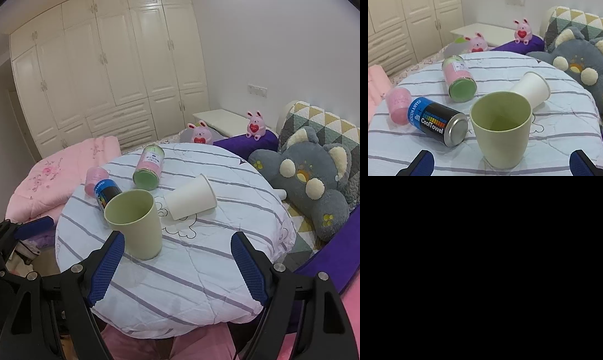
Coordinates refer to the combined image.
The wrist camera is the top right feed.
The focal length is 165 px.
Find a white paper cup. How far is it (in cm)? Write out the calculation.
Pixel: (532, 88)
Endpoints: (520, 78), (544, 101)
Apparent size = √((544 − 520)² + (101 − 78)²) = 33 px
Real size ≈ 6.3 cm
Distance = focal length × real size / apparent size = 165 × 6.3 / 33 = 31.5 cm
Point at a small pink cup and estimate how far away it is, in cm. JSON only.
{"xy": [398, 106], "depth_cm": 29.8}
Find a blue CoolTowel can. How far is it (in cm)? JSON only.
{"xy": [438, 122], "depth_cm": 25.3}
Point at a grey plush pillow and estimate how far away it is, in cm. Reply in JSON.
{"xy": [587, 67], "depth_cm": 75.9}
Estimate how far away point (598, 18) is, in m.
0.807
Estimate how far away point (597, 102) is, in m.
0.723
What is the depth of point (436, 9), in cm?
167.5
